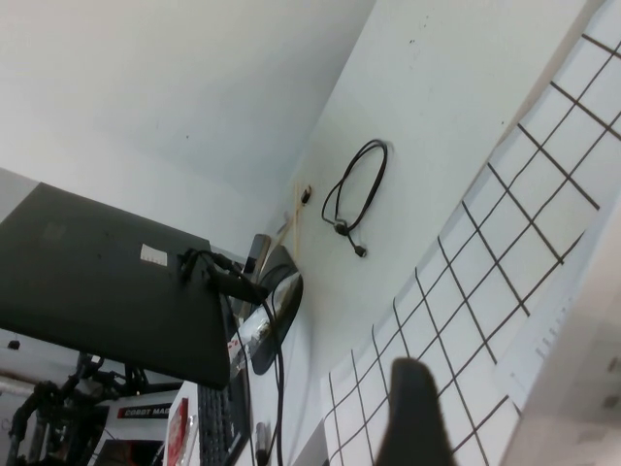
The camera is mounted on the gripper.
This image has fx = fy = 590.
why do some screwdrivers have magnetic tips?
the magnet holds steel screws on the tip so they don't fall off while you're placing them.
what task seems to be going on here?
it's hard to say for sure, but the gripper may be about to handle something on the table, like the loose cable or the wire grid.
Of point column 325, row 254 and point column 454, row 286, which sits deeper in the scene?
point column 325, row 254
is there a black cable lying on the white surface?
yes, a looped black cable is lying on the white surface.
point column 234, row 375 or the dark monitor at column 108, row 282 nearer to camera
dark monitor at column 108, row 282
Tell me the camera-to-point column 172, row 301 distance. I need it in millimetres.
779
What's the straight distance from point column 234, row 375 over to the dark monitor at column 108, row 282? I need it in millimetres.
281
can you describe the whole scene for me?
it's a tilted view of a white tabletop with a black wire grid and a looped black cable on it. off to the left there's the back of a dark screen with cables hanging from it, plus a keyboard and some clutter. part of something pale and blurry fills the lower right corner.
